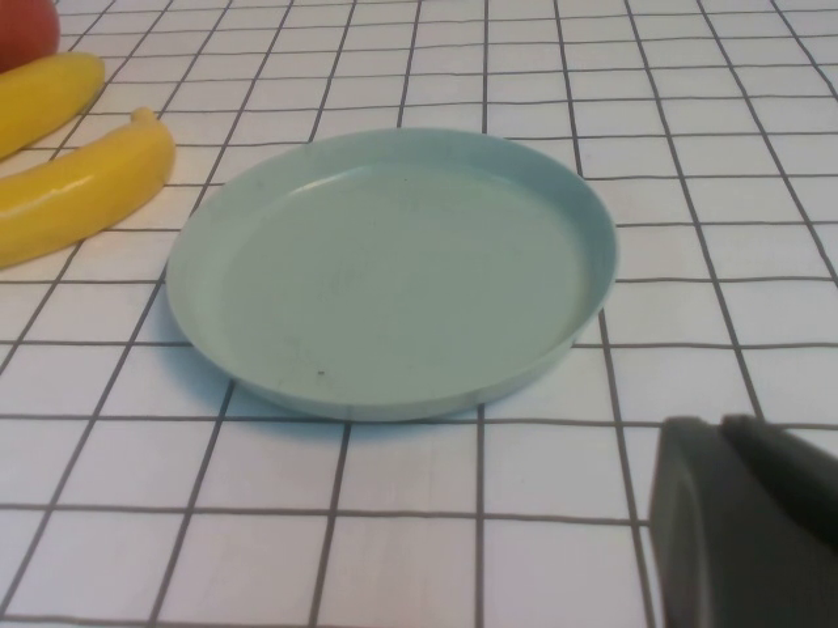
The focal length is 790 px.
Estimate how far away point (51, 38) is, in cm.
52.2
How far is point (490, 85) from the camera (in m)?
0.514
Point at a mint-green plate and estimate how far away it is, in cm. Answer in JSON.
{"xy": [392, 274], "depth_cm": 36.8}
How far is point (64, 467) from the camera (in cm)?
30.3
